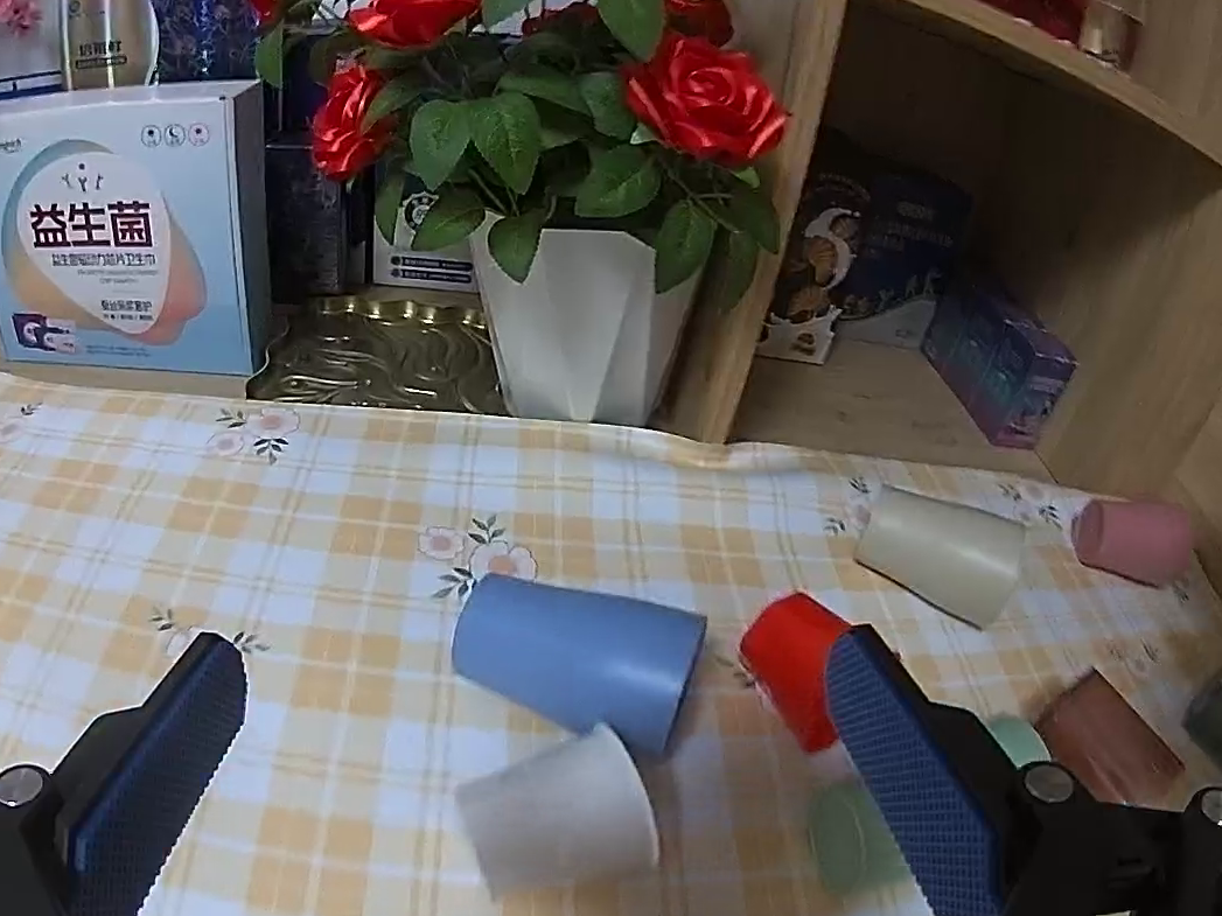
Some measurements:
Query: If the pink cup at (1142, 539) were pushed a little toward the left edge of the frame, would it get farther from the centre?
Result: no
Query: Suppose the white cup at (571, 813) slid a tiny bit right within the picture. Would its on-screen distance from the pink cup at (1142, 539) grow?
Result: no
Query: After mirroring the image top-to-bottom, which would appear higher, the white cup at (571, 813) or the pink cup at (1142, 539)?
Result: the white cup
